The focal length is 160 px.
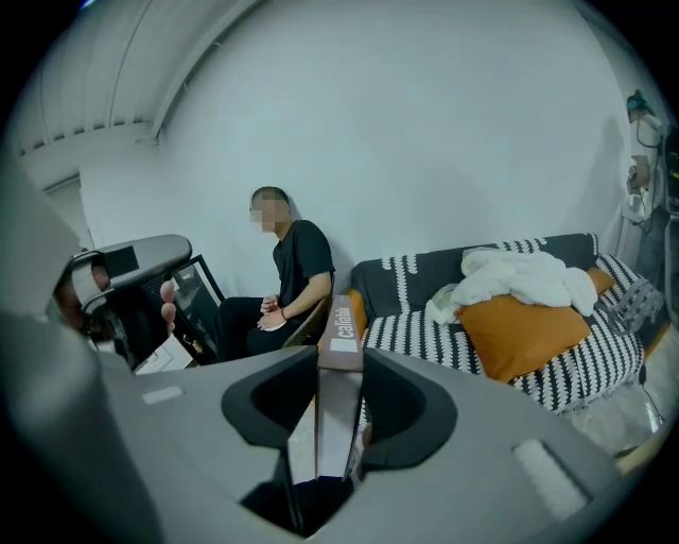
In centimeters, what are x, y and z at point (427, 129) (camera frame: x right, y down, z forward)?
(36.0, -59.7, 51.0)

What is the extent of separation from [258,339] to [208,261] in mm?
1431

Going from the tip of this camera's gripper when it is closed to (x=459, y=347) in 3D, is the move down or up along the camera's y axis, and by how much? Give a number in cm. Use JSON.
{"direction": "down", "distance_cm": 24.7}

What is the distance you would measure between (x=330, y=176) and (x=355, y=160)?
149mm

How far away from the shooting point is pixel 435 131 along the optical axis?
50.2 centimetres

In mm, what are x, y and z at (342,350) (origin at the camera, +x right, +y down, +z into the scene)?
(0, 54, 105)

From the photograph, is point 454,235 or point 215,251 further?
point 215,251

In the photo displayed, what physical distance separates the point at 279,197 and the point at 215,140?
0.867 m

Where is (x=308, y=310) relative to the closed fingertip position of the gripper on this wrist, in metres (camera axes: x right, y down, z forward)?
(-0.143, 0.128, 0.607)

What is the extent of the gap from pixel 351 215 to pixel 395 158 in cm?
33.7

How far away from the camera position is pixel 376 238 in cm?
81.7

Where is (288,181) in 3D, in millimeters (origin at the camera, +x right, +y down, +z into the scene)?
(-303, -505, 829)

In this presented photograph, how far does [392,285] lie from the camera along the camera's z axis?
31.89 inches

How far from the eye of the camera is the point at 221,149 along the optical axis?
858mm

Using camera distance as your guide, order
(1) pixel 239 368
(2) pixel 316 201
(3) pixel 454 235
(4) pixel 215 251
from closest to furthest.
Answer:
1. (1) pixel 239 368
2. (3) pixel 454 235
3. (2) pixel 316 201
4. (4) pixel 215 251

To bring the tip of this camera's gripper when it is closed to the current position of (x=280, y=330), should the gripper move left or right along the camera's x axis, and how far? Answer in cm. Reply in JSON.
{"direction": "left", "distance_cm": 27.9}

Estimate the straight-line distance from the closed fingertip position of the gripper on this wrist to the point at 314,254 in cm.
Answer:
58.2

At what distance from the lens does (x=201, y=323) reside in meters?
1.039

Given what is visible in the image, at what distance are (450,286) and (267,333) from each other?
88.4cm

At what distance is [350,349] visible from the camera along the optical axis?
106 mm

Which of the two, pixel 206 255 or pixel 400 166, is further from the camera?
pixel 206 255

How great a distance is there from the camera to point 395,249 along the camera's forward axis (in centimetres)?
80.6

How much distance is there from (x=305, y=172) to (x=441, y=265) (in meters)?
0.837

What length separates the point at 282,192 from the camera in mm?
788

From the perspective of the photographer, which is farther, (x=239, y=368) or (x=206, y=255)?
(x=206, y=255)

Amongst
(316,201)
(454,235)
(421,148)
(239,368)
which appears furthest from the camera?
(316,201)

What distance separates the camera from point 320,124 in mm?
637
